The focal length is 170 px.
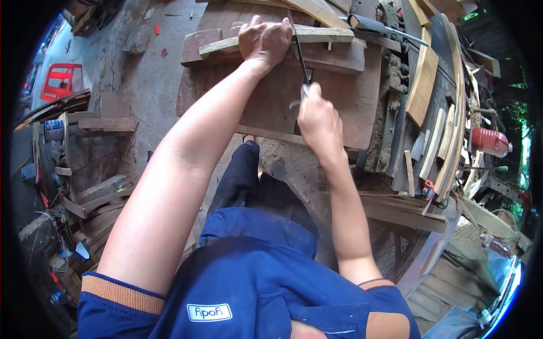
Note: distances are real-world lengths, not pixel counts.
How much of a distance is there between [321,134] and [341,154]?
45 millimetres

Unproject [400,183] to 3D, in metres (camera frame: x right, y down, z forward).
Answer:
(0.414, 0.042, 0.474)

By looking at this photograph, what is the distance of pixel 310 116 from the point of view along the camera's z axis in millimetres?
258

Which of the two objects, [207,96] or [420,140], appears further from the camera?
[420,140]

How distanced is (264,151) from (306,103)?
3.089 feet

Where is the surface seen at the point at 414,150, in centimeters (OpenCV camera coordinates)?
(44.9, -6.9, 43.2)

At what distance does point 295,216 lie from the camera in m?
0.435

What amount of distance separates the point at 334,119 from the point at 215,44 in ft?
0.871

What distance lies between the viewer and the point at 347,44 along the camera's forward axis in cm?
28.1

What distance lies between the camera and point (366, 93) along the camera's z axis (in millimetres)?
346

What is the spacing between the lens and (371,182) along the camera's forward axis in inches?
50.76

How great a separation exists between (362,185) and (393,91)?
40.97 inches

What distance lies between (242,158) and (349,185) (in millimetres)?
506

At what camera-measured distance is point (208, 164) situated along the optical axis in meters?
0.181

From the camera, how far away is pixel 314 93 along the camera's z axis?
26.3 cm

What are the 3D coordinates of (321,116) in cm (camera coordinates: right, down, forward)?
(7.0, -8.5, 25.4)

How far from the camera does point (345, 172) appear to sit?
261 mm

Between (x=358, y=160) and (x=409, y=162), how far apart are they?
0.623 ft

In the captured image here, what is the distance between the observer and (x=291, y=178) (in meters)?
1.253
